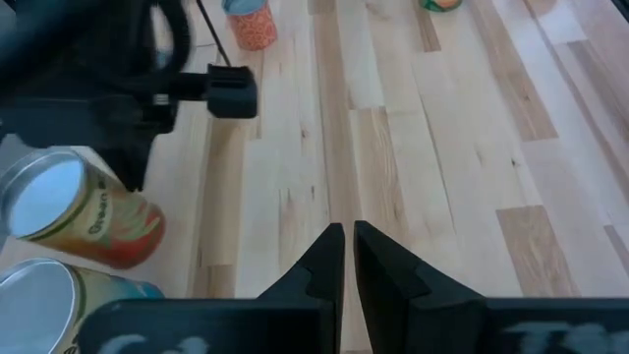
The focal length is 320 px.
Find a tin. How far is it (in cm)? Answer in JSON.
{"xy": [71, 210], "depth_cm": 21.4}
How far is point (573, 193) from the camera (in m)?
0.315
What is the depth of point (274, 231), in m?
0.336
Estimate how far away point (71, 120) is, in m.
0.145
